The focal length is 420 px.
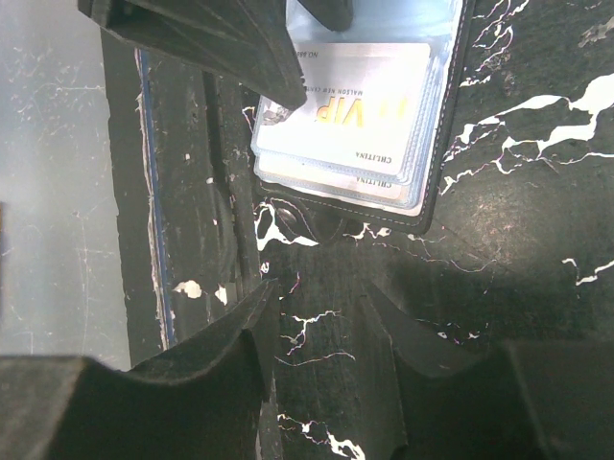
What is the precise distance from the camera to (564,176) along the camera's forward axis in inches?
5.71

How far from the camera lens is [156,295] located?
1.008 ft

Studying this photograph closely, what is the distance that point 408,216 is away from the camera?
0.601 feet

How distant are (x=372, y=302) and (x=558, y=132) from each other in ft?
0.31

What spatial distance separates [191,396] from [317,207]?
159mm

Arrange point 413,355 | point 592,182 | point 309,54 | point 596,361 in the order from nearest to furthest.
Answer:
point 596,361
point 413,355
point 592,182
point 309,54

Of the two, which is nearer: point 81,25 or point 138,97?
point 138,97

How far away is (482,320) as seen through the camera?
6.44 inches

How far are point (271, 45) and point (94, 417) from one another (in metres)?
0.14

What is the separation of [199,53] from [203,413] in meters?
0.14

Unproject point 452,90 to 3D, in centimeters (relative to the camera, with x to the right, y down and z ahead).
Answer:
(6.0, -5.8, 17.0)

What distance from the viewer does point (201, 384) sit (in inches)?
2.62

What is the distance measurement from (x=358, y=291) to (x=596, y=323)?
9.7 cm

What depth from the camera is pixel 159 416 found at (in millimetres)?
51

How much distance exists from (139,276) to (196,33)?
0.705ft

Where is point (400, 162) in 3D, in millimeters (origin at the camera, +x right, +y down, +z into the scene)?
(39, -28, 172)

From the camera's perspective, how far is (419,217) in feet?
0.59

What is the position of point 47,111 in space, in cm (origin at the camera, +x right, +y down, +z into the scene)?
(-26.4, -12.1, 43.0)

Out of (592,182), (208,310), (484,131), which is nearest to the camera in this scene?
(592,182)

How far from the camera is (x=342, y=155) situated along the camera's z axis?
18.9 centimetres

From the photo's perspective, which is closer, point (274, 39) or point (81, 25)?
point (274, 39)

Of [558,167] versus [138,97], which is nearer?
[558,167]

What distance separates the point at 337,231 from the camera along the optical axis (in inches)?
8.16
